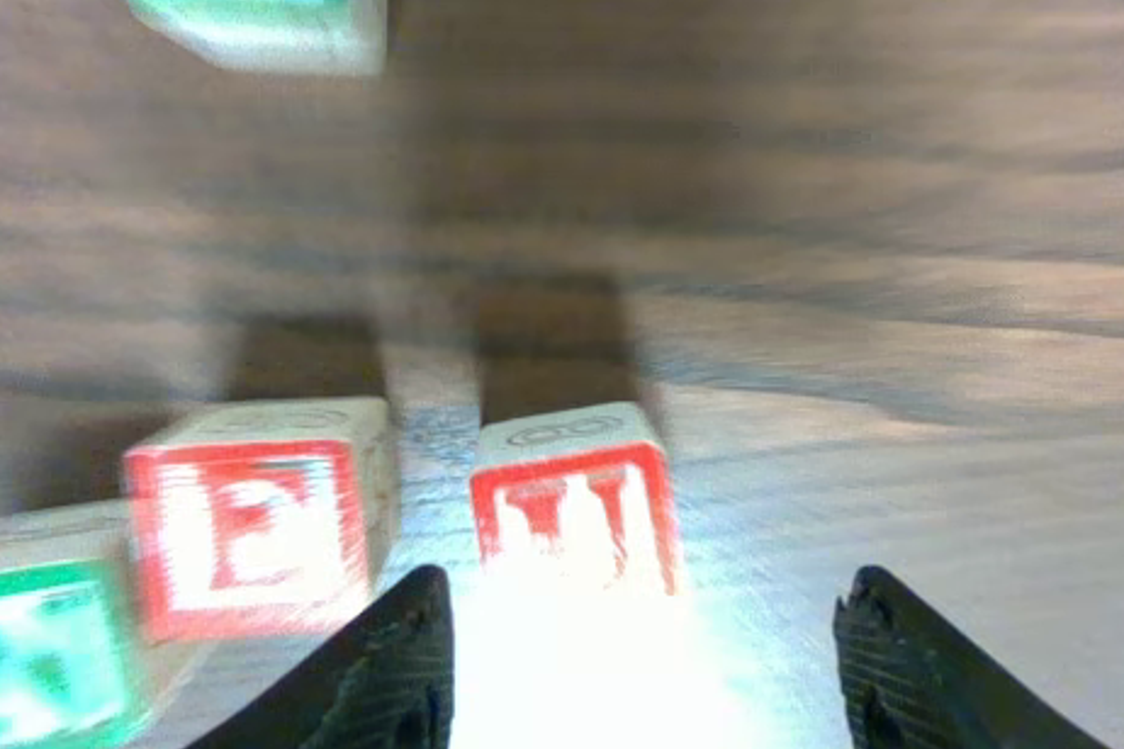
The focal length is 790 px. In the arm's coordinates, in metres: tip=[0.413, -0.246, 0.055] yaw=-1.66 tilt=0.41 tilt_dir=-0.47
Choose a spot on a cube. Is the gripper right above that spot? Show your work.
Cube: at (27, 682)
Going straight down, the gripper lands at: (604, 535)
Offset right in the image: about -0.085 m
Offset up in the image: about -0.020 m
Image right, in the arm's axes = (cos(yaw), sin(yaw)) = (cos(-1.66), sin(-1.66)) = (-0.089, -0.996)
Image up, in the arm's axes = (-sin(yaw), cos(yaw)) = (0.996, -0.089)
Move = offset right * image right + offset up * image up = -0.085 * (-0.089, -0.996) + (-0.020) * (0.996, -0.089) = (-0.012, 0.086) m
Goal = tip + move = (0.413, -0.246) + (-0.012, 0.086) = (0.401, -0.160) m
Distance to move = sqrt((-0.012)^2 + 0.086^2) = 0.087 m
Lined up (within 0.02 m)? 0.087 >= 0.02, so no
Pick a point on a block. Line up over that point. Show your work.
Block: at (263, 480)
Going straight down, the gripper lands at: (604, 535)
Offset right in the image: about -0.050 m
Offset up in the image: about 0.011 m
Image right, in the arm's axes = (cos(yaw), sin(yaw)) = (cos(-1.66), sin(-1.66)) = (-0.089, -0.996)
Image up, in the arm's axes = (-sin(yaw), cos(yaw)) = (0.996, -0.089)
Move = offset right * image right + offset up * image up = -0.050 * (-0.089, -0.996) + 0.011 * (0.996, -0.089) = (0.015, 0.049) m
Goal = tip + move = (0.413, -0.246) + (0.015, 0.049) = (0.428, -0.197) m
Distance to move = sqrt(0.015^2 + 0.049^2) = 0.051 m
Lined up before the move (within 0.02 m)? 0.051 >= 0.02, so no
